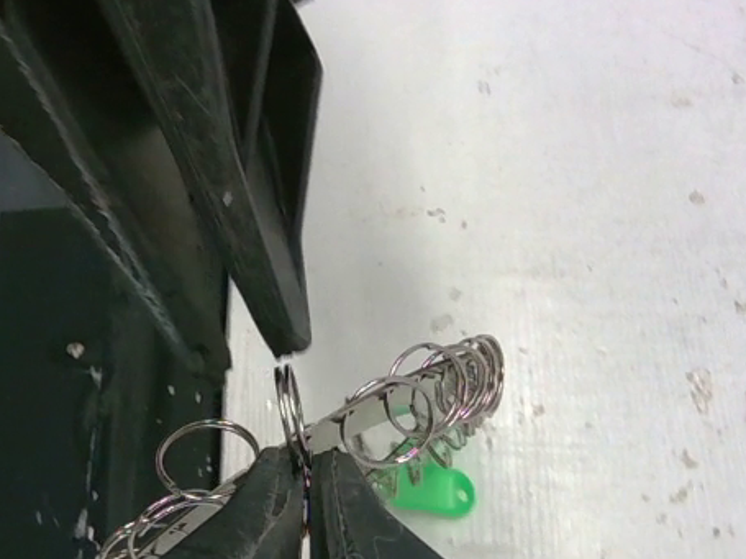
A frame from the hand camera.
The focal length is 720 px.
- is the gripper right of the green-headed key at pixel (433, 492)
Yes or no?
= no
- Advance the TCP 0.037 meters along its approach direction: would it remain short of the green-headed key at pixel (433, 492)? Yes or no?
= yes
